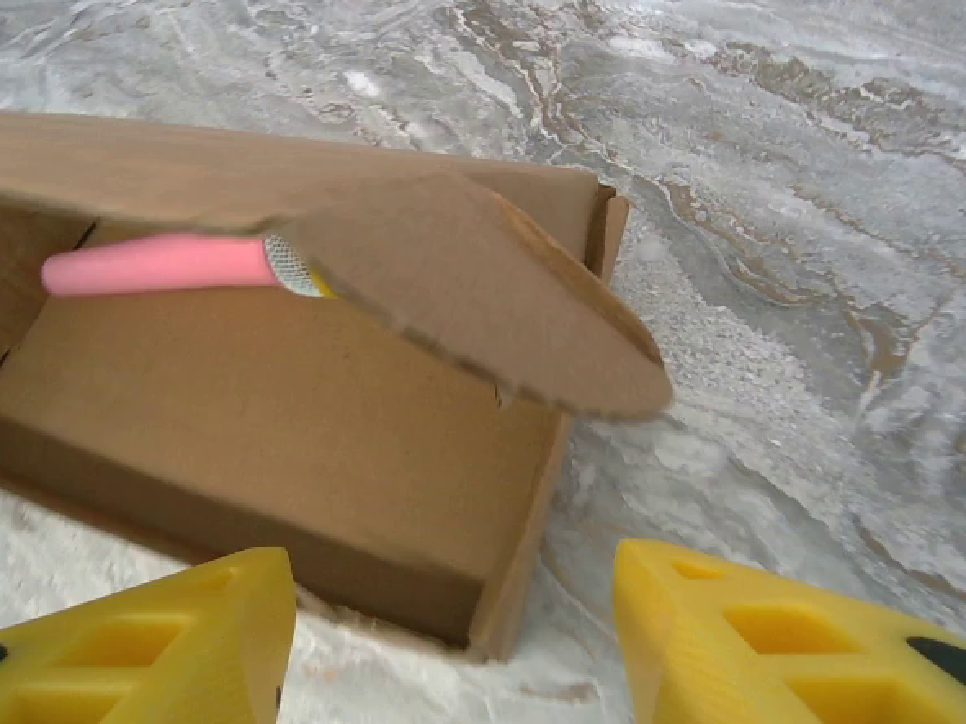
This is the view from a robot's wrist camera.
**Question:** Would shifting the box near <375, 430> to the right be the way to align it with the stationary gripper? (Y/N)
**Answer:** Y

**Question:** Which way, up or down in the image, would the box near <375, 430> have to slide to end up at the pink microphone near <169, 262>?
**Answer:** up

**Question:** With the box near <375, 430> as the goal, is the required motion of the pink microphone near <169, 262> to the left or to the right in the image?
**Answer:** right

